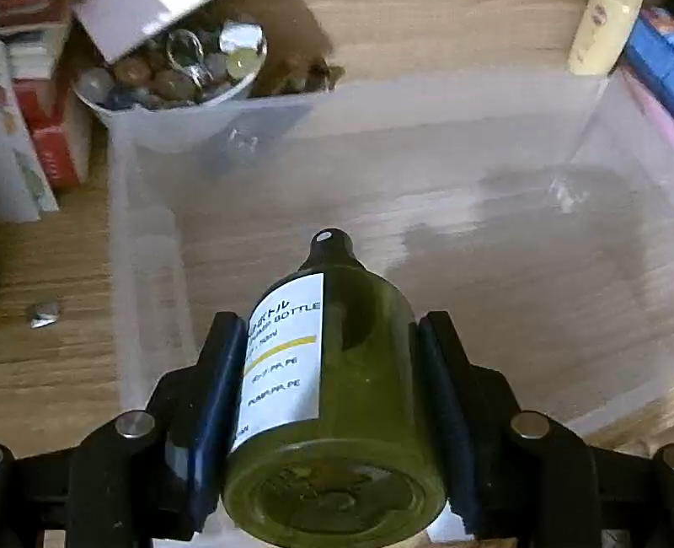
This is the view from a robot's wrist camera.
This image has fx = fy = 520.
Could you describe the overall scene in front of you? My gripper is holding a green bottle with a white label, with a clear plastic bin just beyond it on a wood-grain surface. A bowl full of rounded, stone-like pieces sits behind the bin on the left, near some red and white items. On the far right there is a pale yellow container next to something blue.
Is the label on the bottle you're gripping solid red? No, it's mostly white.
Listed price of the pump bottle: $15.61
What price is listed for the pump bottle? The pump bottle is listed at $15.61.
Say the depth of the spot at x=409, y=404. [inches] Digits only. 3.5
Work out how far the green bottle at x=343, y=411 is from the camera's viewpoint. [inches] Digits only. 3.2
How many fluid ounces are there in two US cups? Two US cups equal 16 US fluid ounces.
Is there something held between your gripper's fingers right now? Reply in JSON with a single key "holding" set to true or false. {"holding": true}
